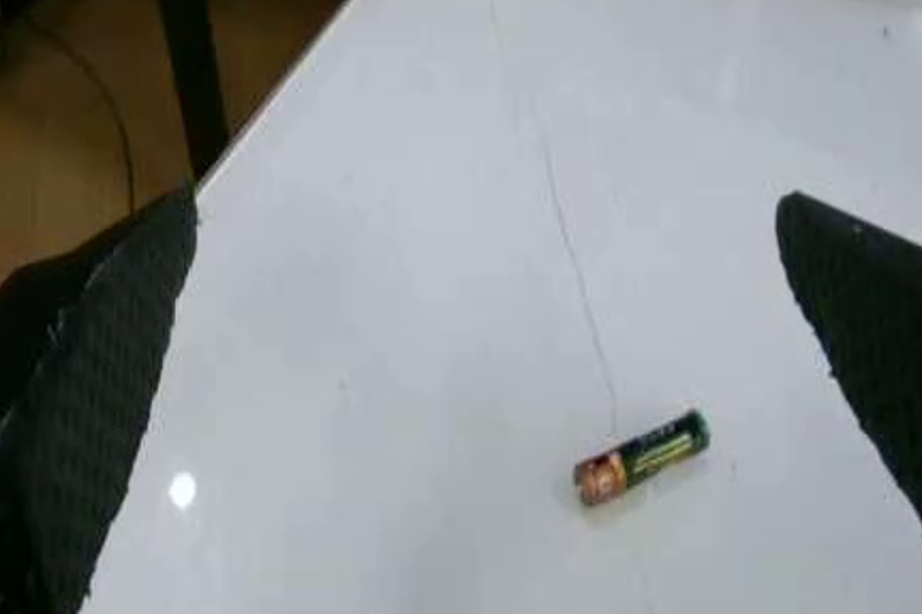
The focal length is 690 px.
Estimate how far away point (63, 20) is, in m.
1.799
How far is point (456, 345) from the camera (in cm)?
23.8
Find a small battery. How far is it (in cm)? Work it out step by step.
Position in the image: (604, 478)
Edge pixels: (579, 489), (707, 429)
Apparent size = sqrt((707 - 579)**2 + (489 - 429)**2) = 141 px
True size ~ 4.3 cm
Depth = focal length * true size / apparent size = 690 * 4.3 / 141 = 21.0 cm
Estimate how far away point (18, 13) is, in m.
1.808
